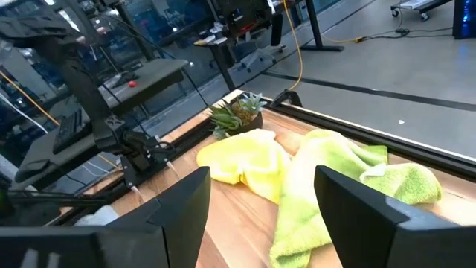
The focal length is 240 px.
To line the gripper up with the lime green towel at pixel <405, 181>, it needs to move 20.7 cm to the right.
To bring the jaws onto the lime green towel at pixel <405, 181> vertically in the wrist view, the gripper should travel 11.5 cm down.
